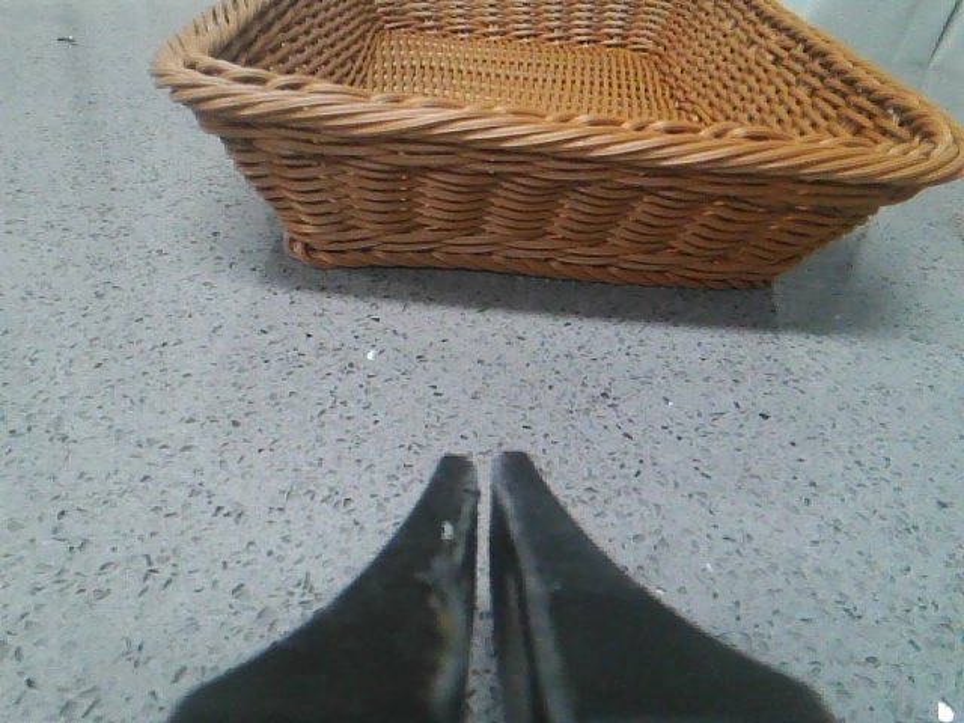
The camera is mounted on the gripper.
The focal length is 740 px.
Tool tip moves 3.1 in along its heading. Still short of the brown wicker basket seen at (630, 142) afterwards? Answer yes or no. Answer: yes
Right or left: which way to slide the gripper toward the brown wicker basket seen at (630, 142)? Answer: right
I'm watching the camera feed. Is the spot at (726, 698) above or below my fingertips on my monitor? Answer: below
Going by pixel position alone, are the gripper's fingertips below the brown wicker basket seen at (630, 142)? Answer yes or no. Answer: yes
